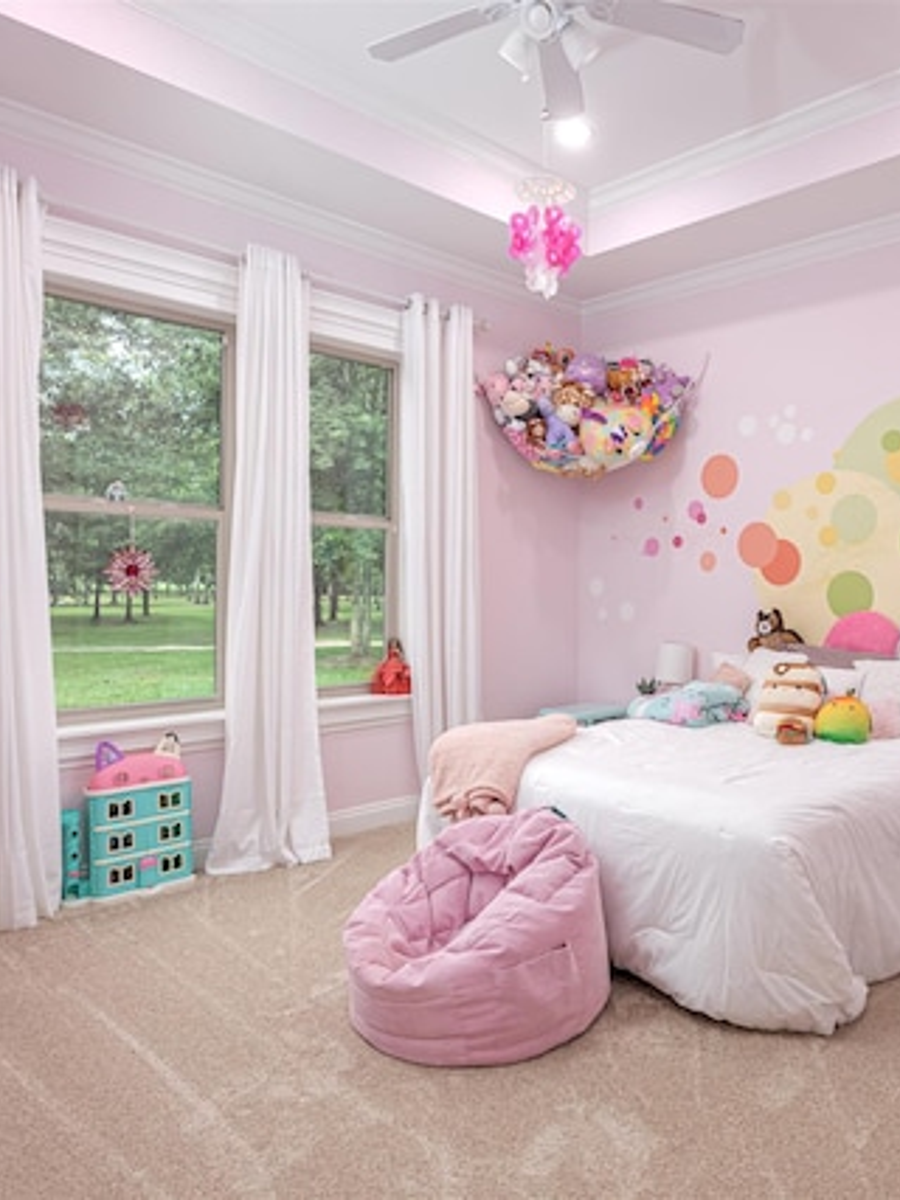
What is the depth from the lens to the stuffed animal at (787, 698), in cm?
351.4
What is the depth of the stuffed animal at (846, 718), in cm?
339.5
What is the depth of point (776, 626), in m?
4.25
